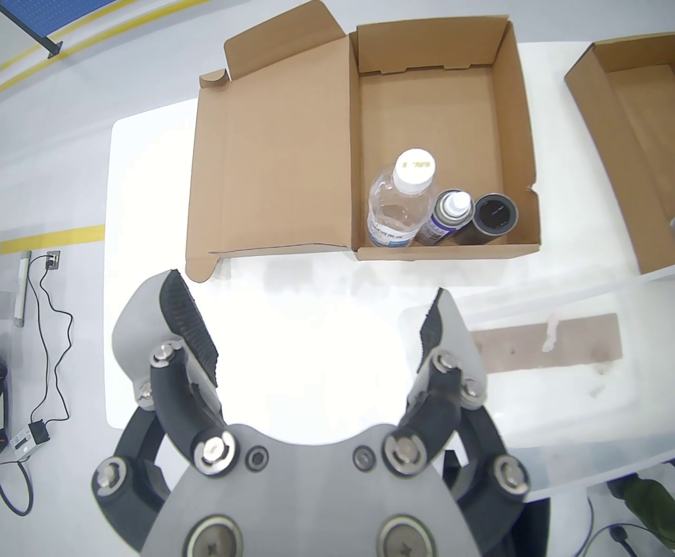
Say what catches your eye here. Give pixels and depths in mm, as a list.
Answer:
- bottle (401, 200): 218 mm
- spray can (449, 216): 263 mm
- black tube (495, 216): 295 mm

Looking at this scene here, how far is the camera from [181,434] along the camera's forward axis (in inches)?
2.52

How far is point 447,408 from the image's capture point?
0.072 metres

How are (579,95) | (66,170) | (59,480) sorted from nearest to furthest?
(579,95) → (59,480) → (66,170)

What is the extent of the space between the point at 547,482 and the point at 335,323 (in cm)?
36.2

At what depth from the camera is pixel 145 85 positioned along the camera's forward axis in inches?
56.84

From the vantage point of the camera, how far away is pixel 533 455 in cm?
31.5

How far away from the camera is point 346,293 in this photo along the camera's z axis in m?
0.377

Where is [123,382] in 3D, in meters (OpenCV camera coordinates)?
(-0.353, 0.181, 0.436)

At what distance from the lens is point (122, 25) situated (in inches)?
63.47

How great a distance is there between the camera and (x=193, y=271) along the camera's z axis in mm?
383

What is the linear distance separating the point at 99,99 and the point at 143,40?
485 millimetres

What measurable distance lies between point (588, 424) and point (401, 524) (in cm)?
45.1

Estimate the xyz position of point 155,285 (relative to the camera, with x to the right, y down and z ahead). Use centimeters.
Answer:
(-6.3, 0.2, 9.6)

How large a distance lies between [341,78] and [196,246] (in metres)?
0.323

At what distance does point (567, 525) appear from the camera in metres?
0.369

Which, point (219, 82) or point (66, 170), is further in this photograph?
point (66, 170)

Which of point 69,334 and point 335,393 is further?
point 69,334
